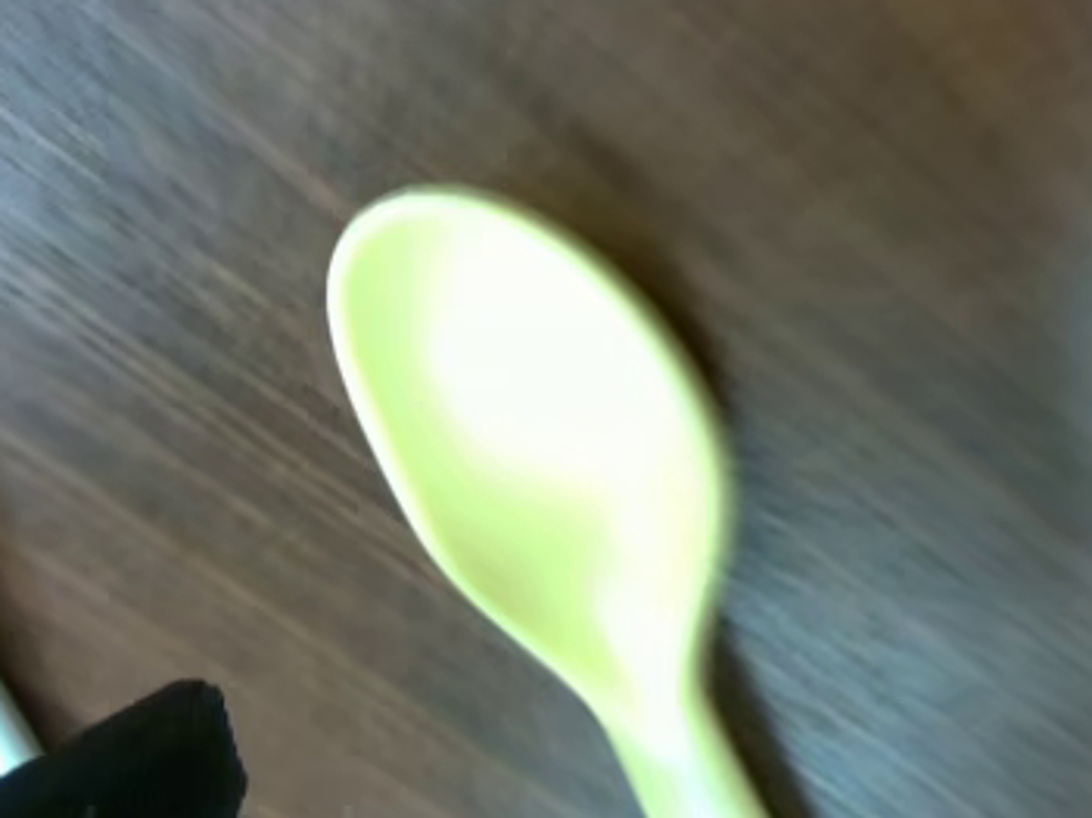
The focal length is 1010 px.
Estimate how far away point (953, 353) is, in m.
0.100
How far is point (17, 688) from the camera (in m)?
0.122
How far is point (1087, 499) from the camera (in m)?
0.106
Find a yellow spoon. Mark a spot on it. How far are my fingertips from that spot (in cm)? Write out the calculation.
Where the fingertips would meet: at (695, 737), depth ≈ 9.5 cm
Yellow spoon: at (524, 384), depth ≈ 9.8 cm
Forward = object depth - fingertip depth = 9.8 - 9.5 = 0.3 cm
Right of the fingertips ≈ -1.7 cm
Down from the fingertips ≈ -3.3 cm
Straight-line distance = √(forward² + right² + down²) = √(0.3² + (-1.7)² + (-3.3)²) = 3.7 cm
